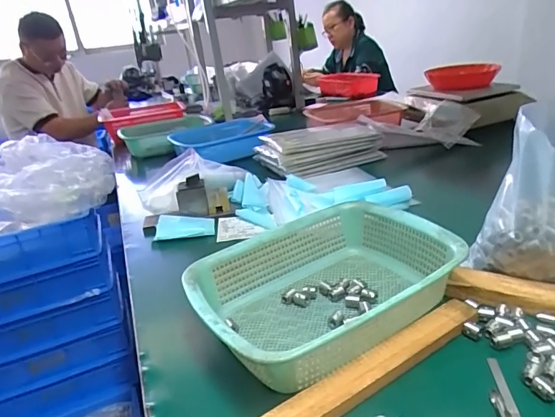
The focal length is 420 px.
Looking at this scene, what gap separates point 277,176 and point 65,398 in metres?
0.80

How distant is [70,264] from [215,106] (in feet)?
2.87

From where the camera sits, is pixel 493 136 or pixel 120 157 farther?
pixel 120 157

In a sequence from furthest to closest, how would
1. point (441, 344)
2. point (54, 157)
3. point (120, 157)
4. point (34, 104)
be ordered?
point (34, 104) > point (120, 157) > point (54, 157) > point (441, 344)

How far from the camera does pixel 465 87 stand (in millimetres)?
1192

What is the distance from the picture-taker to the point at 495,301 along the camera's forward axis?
489 millimetres

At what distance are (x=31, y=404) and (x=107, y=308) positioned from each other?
29.6cm

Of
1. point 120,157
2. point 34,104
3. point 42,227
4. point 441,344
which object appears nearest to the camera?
point 441,344

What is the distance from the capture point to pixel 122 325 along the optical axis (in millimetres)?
1131

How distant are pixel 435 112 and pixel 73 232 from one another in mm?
954

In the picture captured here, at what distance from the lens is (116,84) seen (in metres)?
1.92

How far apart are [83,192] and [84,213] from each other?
6.0 cm

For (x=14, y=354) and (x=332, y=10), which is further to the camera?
(x=332, y=10)

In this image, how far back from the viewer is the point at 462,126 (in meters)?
1.06

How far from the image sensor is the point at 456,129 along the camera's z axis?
3.469ft

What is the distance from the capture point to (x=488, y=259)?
53.1 cm

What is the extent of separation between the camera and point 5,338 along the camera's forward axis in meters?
1.03

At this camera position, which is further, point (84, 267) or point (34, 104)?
point (34, 104)

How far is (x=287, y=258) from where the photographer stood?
597mm

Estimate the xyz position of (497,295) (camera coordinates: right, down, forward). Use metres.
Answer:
(0.260, 0.103, 0.493)

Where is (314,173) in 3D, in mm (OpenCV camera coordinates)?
(91, -84, 1023)

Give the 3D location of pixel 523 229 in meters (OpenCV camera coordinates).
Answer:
(0.287, 0.025, 0.483)

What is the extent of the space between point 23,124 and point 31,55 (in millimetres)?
280
